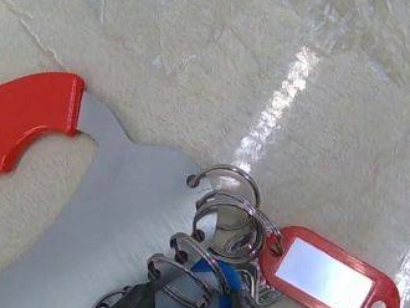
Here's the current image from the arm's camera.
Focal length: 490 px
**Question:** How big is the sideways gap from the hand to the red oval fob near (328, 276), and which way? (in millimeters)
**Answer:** 44 millimeters to the right.

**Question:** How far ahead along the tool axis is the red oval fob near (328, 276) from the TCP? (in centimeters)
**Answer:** 0.9 centimeters.

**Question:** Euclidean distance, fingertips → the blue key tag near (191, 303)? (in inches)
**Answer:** 0.4 inches.

